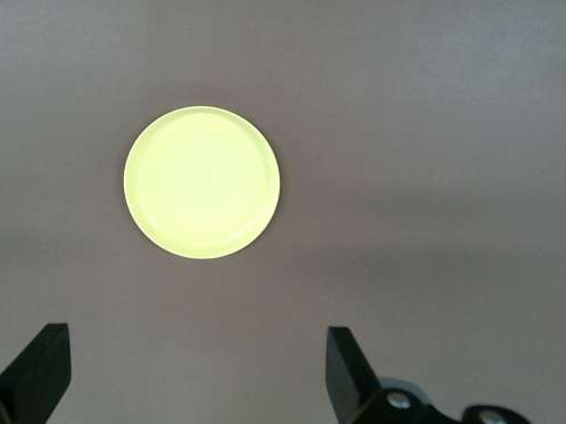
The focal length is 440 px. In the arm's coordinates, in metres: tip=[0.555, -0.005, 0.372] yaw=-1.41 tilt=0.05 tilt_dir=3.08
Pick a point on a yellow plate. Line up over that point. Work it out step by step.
Yellow plate: pixel (202, 168)
Spot straight below the gripper: (223, 177)
Offset right in the image ≈ -0.024 m
Offset up in the image ≈ 0.012 m
Image right, in the arm's axes = (cos(yaw), sin(yaw)) = (cos(-1.41), sin(-1.41)) = (0.160, -0.987)
Image up, in the arm's axes = (-sin(yaw), cos(yaw)) = (0.987, 0.160)
Move = offset right × image right + offset up × image up = -0.024 × (0.160, -0.987) + 0.012 × (0.987, 0.160) = (0.008, 0.026) m
Target = tip + move = (0.555, -0.005) + (0.008, 0.026) = (0.563, 0.021) m
Distance to move = √(0.008² + 0.026²) = 0.027 m
Lined up already (within 0.02 m)? 0.027 ≥ 0.02, so no
